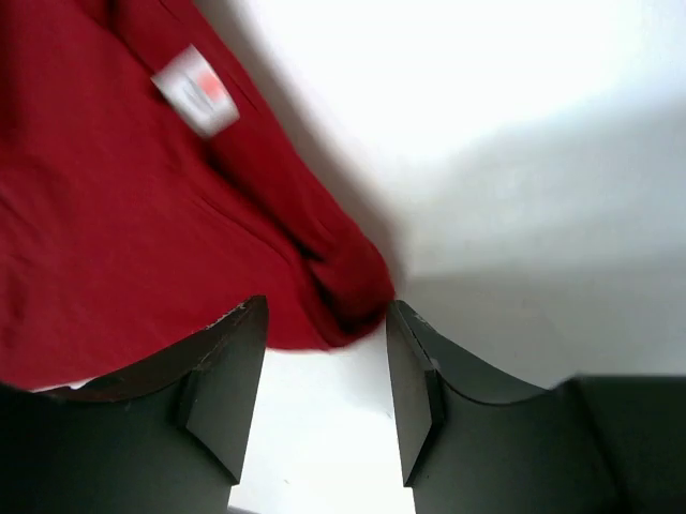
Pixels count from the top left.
[request] What distance separates the white label at column 196, row 92 from the camera, in cm? Leave out the unit.
[reply] 16.2
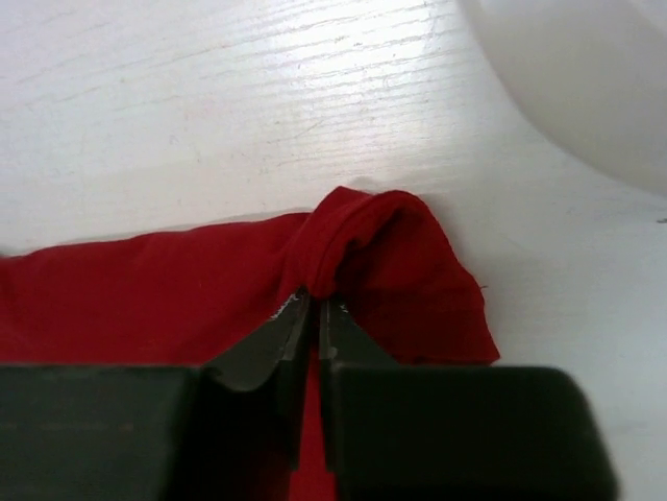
[request] What distance separates the surface at column 539, row 108 from the camera, in cm? Leave out the unit.
[reply] 13.5
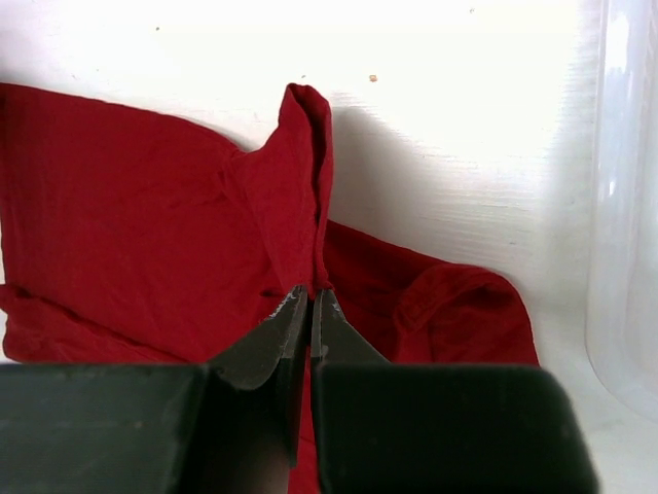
[request] What distance separates the surface at column 136, row 231 from the camera, in cm? Leave out the unit.
[reply] 41.7
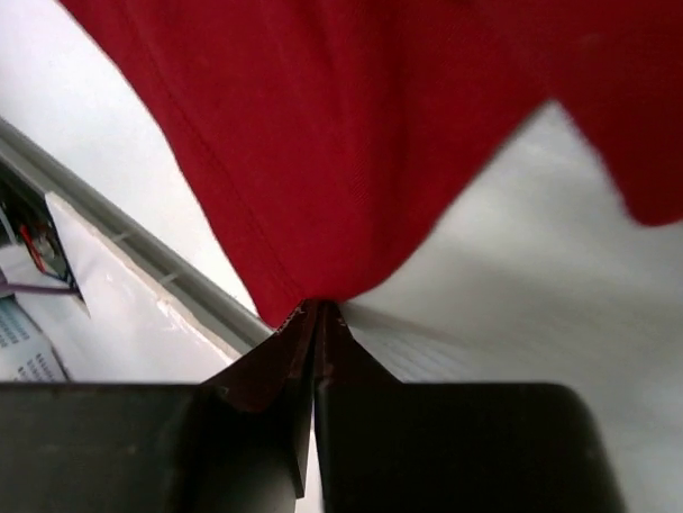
[request] What distance separates the surface at column 536, row 14 from the camera, in cm? Leave out the unit.
[reply] 7.4
